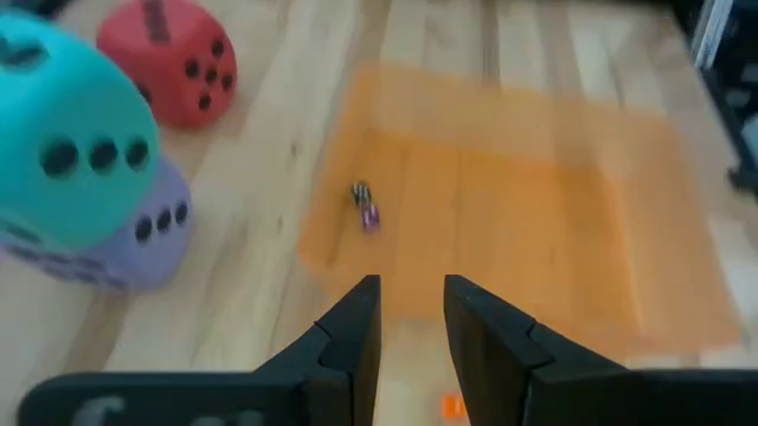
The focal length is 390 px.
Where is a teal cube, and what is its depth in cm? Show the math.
Location: (79, 130)
Edge pixels: (79, 39), (79, 250)
Size in pixels = 250 - 39 = 211 px
Actual size ≈ 9.7 cm
Distance from the camera = focal length · actual size / size in pixels = 390 · 9.7 / 211 = 17.9 cm
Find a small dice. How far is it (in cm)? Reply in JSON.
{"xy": [161, 37], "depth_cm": 28.6}
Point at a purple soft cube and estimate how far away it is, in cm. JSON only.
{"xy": [133, 262], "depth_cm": 22.9}
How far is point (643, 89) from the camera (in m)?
0.416
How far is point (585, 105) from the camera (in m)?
0.341
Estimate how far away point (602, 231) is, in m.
0.318
